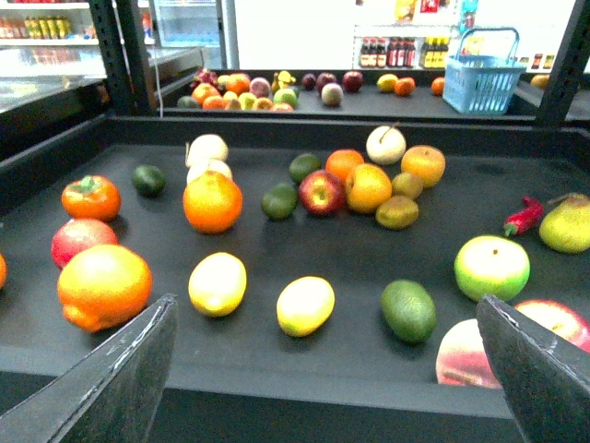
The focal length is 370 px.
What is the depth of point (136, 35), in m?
0.979
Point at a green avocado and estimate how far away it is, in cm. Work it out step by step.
Pixel: (409, 310)
Edges: (388, 285), (430, 336)
Size in the image = sqrt((430 - 388)^2 + (336 - 285)^2) = 66 px
Physical size: about 7.3 cm
Distance = focal length * physical size / size in the image = 370 * 7.3 / 66 = 40.9 cm
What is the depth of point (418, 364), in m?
0.394
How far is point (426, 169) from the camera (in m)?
0.750
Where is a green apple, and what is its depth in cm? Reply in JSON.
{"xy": [491, 266], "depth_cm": 44.4}
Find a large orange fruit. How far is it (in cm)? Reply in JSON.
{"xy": [103, 285], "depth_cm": 39.6}
